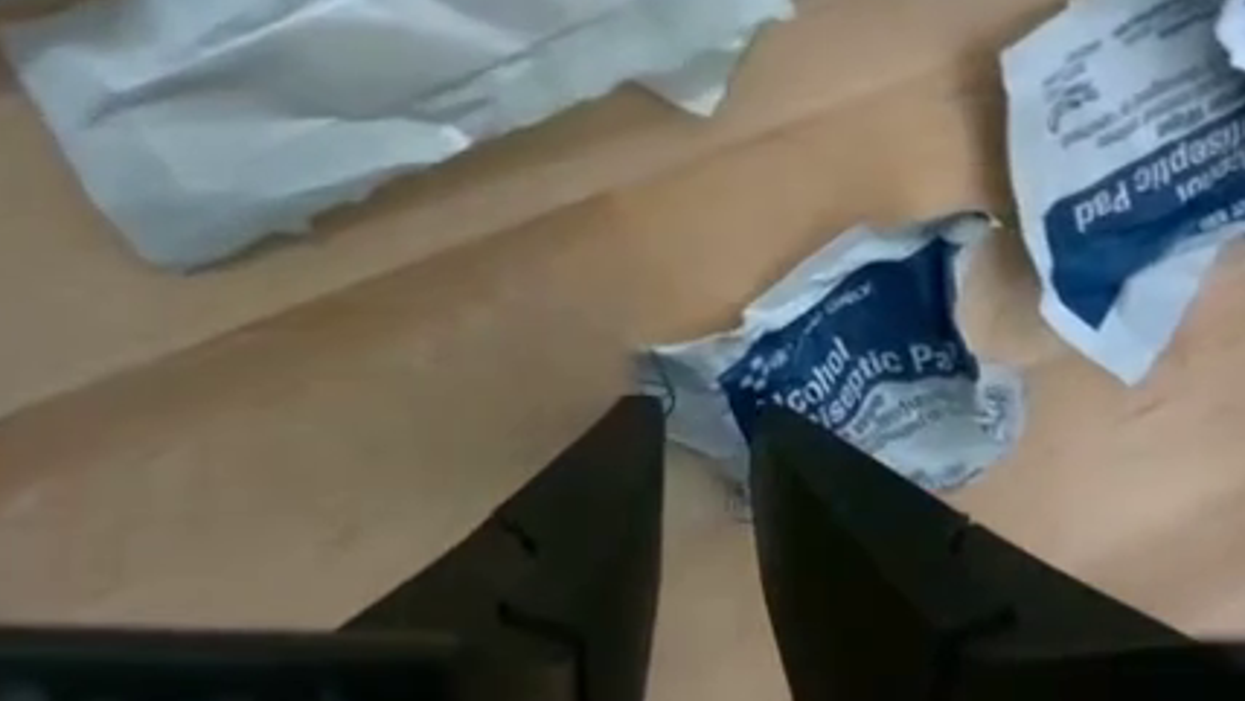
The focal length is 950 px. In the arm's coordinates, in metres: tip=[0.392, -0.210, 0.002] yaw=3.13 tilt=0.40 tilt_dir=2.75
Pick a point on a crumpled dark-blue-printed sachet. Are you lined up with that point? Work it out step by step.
Crumpled dark-blue-printed sachet: pixel (853, 350)
Spot straight below the gripper: (688, 441)
Offset right in the image ≈ 0.016 m
Offset up in the image ≈ 0.012 m
Image right, in the arm's axes = (cos(yaw), sin(yaw)) = (cos(3.13), sin(3.13)) = (-1.000, 0.012)
Image up, in the arm's axes = (-sin(yaw), cos(yaw)) = (-0.012, -1.000)
Move = offset right * image right + offset up * image up = 0.016 * (-1.000, 0.012) + 0.012 * (-0.012, -1.000) = (-0.016, -0.012) m
Target = tip + move = (0.392, -0.210) + (-0.016, -0.012) = (0.376, -0.222) m
Length of the move = sqrt((-0.016)^2 + (-0.012)^2) = 0.02000 m
Lined up (within 0.02 m)? 0.02000 >= 0.02, so no
